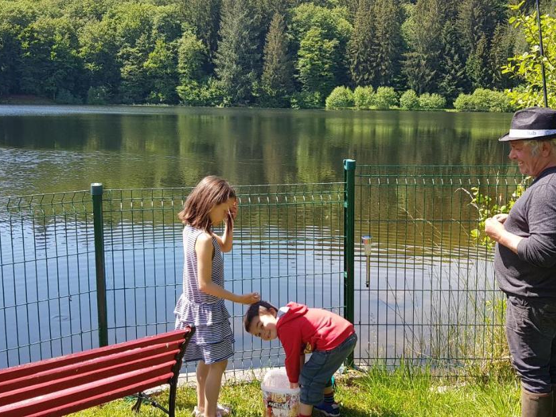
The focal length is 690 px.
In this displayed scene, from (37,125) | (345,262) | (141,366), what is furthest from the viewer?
(37,125)

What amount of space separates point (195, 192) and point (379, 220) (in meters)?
1.57

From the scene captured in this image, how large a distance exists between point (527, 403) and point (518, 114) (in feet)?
4.88

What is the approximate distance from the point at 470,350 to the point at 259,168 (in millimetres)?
20923

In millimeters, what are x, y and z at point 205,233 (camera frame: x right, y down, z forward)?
(-418, 146, 4088)

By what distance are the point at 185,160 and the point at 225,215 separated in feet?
80.2

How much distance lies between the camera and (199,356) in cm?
434

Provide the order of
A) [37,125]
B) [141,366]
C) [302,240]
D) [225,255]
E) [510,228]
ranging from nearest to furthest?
[510,228] < [141,366] < [225,255] < [302,240] < [37,125]

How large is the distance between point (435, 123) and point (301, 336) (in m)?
51.7

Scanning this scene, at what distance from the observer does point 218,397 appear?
497 cm

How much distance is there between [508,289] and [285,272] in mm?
7124

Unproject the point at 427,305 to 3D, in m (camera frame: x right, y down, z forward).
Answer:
(1.99, 1.29, 9.11)

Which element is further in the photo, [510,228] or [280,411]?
[280,411]

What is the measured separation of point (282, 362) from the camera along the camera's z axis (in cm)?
674

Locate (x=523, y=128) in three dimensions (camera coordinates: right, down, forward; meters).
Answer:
(1.18, -0.39, 3.27)

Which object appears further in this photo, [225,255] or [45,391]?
[225,255]

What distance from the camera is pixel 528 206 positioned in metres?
3.24

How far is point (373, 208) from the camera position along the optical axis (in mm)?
16771

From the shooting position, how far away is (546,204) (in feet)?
10.2

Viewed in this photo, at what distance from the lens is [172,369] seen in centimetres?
413

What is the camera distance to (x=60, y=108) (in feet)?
249

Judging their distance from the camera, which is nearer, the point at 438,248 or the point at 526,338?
the point at 526,338

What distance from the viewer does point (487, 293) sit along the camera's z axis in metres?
8.46
